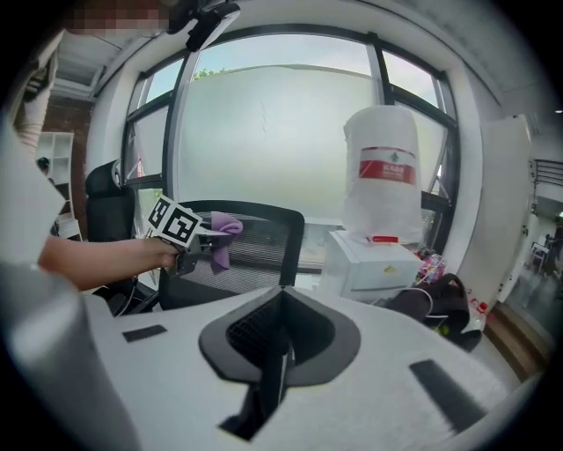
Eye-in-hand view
**depth from camera for the cloth at [223, 219]**
13.3 in

**depth from camera for the wrapped roll at [383, 172]**
13.2 in

**depth from camera for the surface at [304, 210]**
38.3 in

**depth from camera for the surface at [262, 122]**
32.5 in

